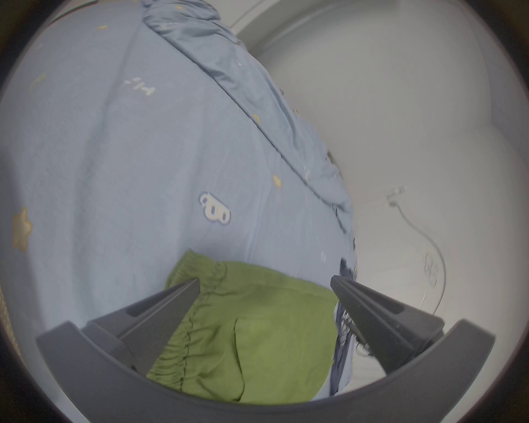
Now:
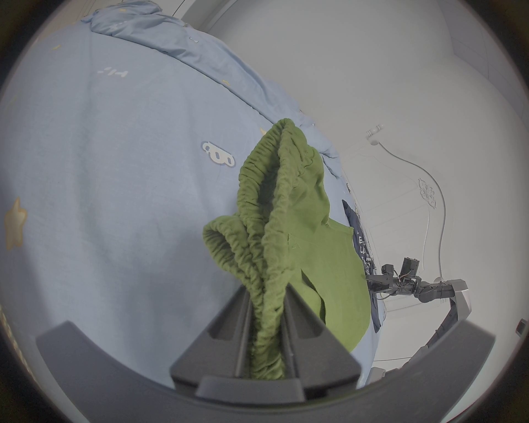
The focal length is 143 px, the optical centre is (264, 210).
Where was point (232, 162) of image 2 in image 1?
[226, 219]
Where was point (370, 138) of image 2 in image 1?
[390, 199]
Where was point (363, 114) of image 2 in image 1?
[389, 171]
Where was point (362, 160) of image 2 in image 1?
[376, 219]
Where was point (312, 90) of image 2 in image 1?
[346, 136]
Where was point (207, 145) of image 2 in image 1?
[206, 197]
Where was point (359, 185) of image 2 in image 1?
[366, 243]
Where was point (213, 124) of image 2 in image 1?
[222, 171]
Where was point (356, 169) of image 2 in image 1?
[367, 226]
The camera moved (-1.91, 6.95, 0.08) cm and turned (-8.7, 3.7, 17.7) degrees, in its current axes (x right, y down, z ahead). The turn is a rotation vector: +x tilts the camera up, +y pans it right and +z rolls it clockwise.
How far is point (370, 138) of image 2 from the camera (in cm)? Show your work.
In image 1: (390, 199)
Lens distortion: too large to triangulate
Estimated depth ≈ 99.2 cm
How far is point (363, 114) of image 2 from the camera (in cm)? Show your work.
In image 1: (389, 171)
Lens distortion: too large to triangulate
Estimated depth ≈ 106.2 cm
